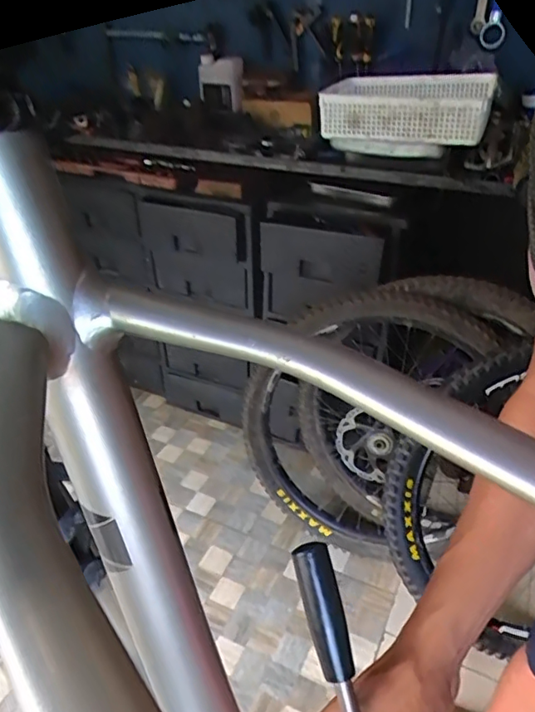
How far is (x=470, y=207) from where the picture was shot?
52.64 inches

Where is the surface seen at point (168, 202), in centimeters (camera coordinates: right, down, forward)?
(-26.6, -41.3, 145.1)

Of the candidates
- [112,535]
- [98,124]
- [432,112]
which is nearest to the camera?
[112,535]

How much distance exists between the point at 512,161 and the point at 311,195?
0.49m

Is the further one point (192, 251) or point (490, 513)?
point (192, 251)

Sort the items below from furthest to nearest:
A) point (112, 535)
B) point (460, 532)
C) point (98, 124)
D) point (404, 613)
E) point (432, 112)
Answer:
point (98, 124) > point (404, 613) > point (432, 112) > point (460, 532) > point (112, 535)

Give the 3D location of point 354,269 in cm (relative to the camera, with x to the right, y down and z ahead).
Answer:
(19.5, -19.5, 121.6)

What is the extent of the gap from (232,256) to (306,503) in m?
0.65

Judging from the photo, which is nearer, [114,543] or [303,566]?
[114,543]

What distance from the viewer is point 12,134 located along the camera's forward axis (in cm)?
17.6

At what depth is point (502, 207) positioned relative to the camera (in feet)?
4.43

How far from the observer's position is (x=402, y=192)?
131.4 cm

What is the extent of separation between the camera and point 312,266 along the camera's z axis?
127.7 cm

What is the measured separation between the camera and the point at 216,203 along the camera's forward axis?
1.39m

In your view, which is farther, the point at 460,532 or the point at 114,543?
the point at 460,532

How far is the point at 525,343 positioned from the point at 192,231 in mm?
831

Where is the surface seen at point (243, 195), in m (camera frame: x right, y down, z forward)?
(-0.060, -0.406, 1.369)

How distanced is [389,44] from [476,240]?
1.723ft

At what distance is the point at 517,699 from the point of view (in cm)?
81.7

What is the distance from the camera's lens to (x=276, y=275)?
136.5 cm

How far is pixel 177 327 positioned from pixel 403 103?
0.96m

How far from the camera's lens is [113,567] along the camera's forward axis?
0.763 feet

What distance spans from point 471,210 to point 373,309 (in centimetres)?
45.1
